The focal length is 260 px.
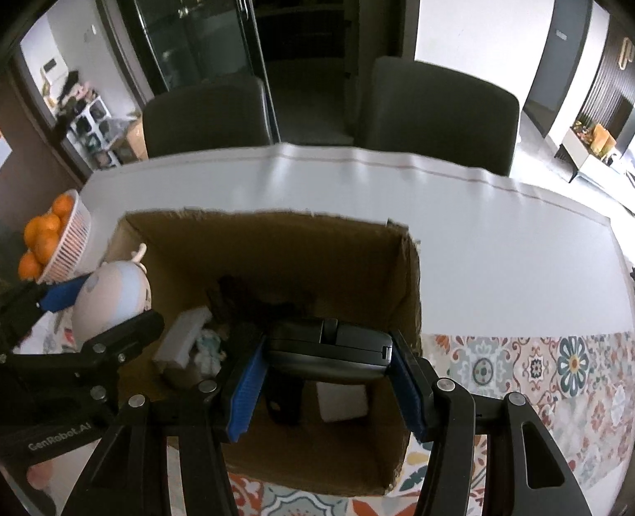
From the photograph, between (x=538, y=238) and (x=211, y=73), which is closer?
(x=538, y=238)

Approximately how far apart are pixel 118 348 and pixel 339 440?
0.555ft

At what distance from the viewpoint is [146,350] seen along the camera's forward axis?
0.672ft

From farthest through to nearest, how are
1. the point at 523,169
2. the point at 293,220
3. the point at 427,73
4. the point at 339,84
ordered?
the point at 339,84
the point at 523,169
the point at 427,73
the point at 293,220

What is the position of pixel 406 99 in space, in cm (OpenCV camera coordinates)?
(19.1, -35.0, 45.7)

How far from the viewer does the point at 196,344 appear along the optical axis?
222mm

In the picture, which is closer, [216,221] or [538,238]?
[216,221]

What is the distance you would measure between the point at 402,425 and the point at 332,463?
2.22 inches

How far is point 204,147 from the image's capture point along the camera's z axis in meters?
0.482

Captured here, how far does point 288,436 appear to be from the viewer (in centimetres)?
16.4

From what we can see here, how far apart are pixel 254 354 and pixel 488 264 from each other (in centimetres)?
32.1

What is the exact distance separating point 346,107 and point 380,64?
3.391 feet

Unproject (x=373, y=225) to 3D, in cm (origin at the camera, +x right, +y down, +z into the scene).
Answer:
(3.3, -1.9, 14.6)

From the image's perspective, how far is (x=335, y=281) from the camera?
22.2cm

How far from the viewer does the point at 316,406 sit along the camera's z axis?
22.3cm

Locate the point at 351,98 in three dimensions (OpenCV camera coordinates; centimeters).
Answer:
(18.7, -93.3, 126.6)

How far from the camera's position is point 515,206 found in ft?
1.086

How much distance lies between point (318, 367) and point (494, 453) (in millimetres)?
75

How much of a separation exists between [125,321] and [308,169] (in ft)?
1.142

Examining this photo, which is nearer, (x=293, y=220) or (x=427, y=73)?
(x=293, y=220)

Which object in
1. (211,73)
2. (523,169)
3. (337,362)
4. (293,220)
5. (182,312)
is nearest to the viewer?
(337,362)

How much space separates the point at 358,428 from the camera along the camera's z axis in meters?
0.197

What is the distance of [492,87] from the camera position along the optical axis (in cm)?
36.9
